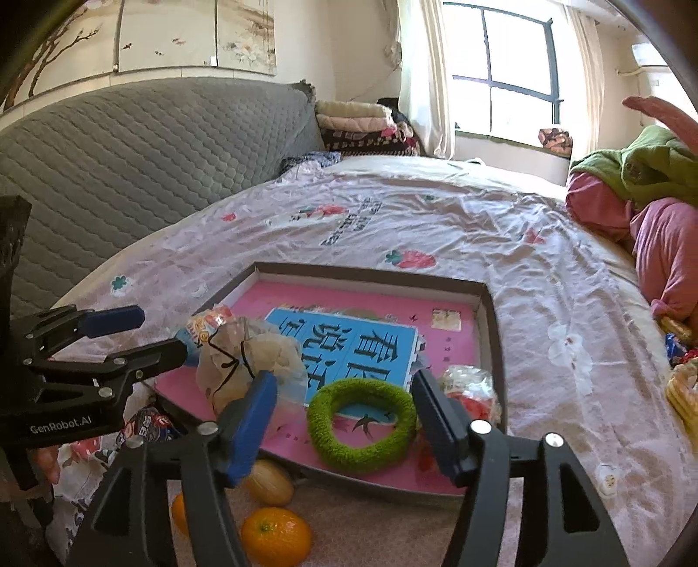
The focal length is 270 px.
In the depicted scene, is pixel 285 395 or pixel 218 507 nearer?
pixel 218 507

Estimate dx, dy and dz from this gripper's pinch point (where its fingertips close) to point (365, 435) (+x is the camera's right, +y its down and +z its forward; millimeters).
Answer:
(12, 56, 45)

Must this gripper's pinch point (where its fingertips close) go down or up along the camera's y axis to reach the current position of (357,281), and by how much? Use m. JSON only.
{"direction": "up", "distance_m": 0.066}

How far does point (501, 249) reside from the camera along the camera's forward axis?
39.6 centimetres

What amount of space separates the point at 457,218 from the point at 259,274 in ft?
1.338

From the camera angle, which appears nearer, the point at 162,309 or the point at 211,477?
the point at 211,477

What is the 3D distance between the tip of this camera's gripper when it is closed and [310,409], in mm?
62

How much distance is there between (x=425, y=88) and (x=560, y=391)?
8.700ft

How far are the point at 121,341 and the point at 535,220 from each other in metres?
0.813

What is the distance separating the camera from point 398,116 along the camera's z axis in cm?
166.6

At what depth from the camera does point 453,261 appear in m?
0.380

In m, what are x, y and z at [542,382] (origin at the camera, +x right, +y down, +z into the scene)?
(0.178, 0.070, 0.188)

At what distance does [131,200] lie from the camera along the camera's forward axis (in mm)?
550

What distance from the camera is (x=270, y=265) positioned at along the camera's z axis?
35.7cm

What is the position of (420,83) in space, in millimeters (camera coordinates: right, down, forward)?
(675, -2024, 1747)

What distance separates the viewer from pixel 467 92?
7.067ft

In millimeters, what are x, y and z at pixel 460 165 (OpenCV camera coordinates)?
(618, -758, 1214)

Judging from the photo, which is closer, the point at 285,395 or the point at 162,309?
the point at 285,395

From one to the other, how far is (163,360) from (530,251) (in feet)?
1.678

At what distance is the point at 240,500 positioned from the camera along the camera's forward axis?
13.5 cm

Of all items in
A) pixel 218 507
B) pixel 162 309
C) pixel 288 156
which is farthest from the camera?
pixel 288 156

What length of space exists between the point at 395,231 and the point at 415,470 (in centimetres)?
40.1

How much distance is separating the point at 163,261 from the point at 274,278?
0.286 meters

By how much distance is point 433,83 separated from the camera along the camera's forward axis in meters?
1.698

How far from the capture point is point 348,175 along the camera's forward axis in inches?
34.20

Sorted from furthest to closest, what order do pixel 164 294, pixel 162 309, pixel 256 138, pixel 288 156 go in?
pixel 288 156 > pixel 256 138 > pixel 164 294 > pixel 162 309

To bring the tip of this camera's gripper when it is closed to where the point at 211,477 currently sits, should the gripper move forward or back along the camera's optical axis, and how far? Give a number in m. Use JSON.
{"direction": "back", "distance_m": 0.077}
